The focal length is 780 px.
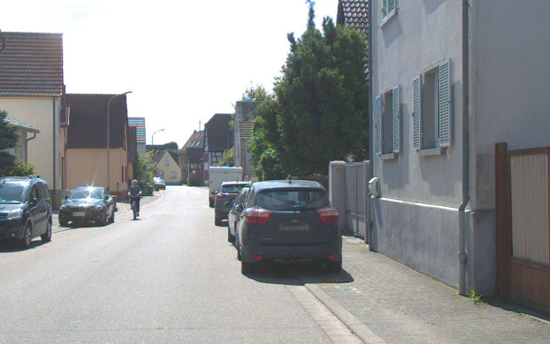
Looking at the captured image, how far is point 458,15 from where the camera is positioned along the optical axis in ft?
37.0

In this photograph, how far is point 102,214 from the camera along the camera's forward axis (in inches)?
1210

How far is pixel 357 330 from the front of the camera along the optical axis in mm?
8506

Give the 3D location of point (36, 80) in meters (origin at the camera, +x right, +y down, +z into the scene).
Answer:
(-14.51, -5.33, 46.62)

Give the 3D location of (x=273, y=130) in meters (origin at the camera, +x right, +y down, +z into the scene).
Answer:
(-0.07, -1.45, 28.38)

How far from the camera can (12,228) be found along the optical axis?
735 inches

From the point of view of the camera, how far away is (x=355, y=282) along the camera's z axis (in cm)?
1241

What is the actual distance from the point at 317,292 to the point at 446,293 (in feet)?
6.05

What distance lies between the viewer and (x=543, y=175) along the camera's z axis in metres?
9.24

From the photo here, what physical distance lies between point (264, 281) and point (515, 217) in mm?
4306

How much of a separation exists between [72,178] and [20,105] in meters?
20.1

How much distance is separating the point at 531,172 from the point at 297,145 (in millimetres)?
17843

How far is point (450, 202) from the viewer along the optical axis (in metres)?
11.7

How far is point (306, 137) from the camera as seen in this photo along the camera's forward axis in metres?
26.5

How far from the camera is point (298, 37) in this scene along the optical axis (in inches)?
1163

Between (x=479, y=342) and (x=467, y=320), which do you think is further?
(x=467, y=320)

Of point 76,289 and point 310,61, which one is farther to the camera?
point 310,61

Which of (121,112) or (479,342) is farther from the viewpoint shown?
(121,112)

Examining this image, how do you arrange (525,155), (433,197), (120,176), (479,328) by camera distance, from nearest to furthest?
(479,328) < (525,155) < (433,197) < (120,176)

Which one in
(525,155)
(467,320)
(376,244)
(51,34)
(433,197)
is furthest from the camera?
(51,34)

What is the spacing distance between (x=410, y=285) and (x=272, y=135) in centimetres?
1692

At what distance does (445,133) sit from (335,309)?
333cm

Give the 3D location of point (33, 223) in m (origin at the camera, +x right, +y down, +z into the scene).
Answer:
(-6.31, 1.28, 19.94)
